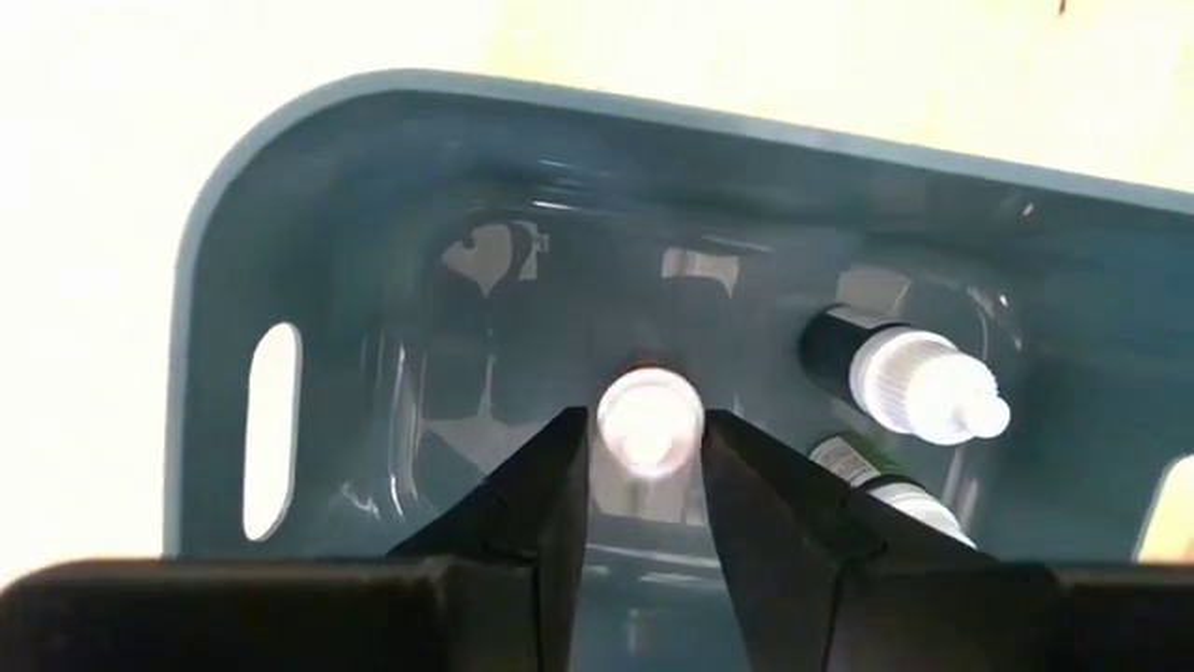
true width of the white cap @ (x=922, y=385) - 0.6 inches
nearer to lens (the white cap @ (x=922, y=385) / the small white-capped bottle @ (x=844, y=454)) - The white cap
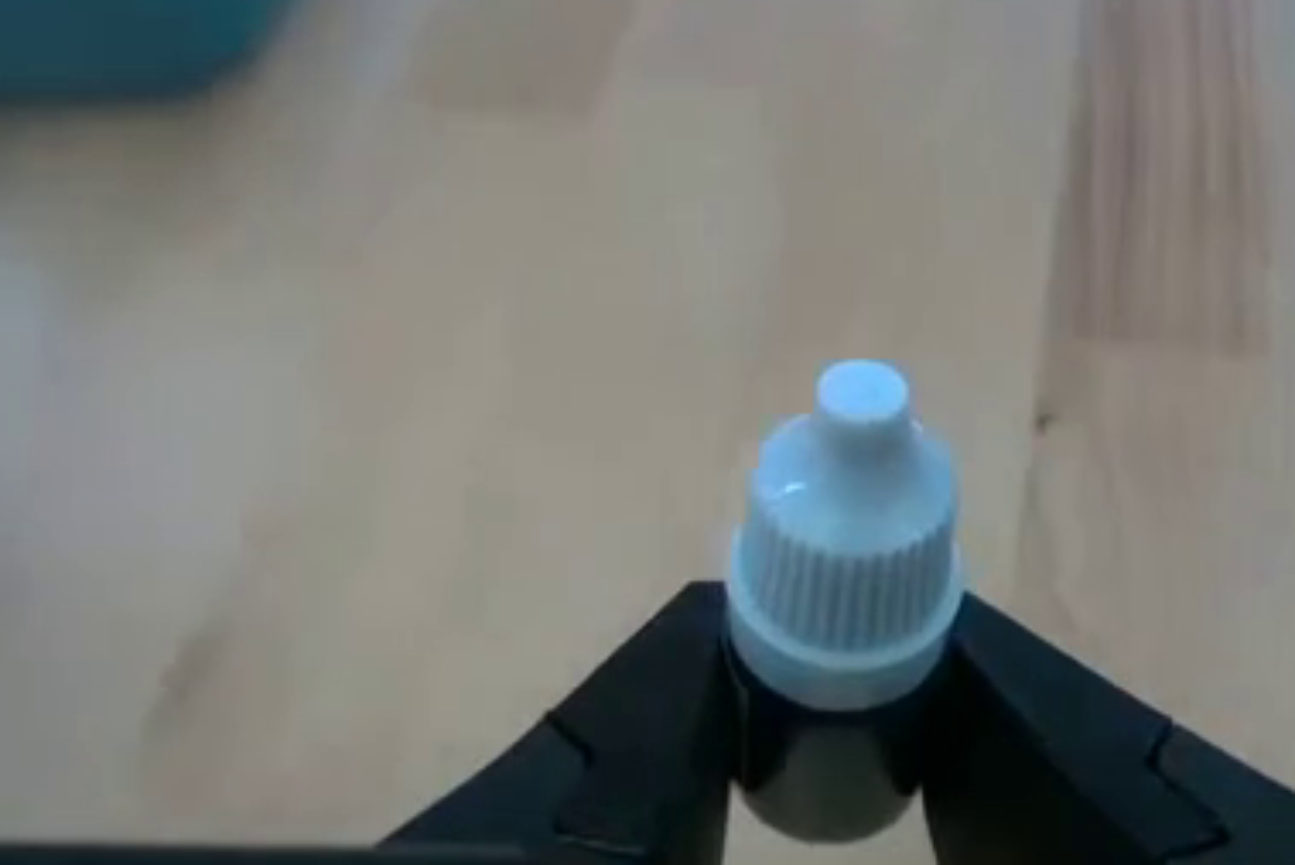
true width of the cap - 0.6 inches
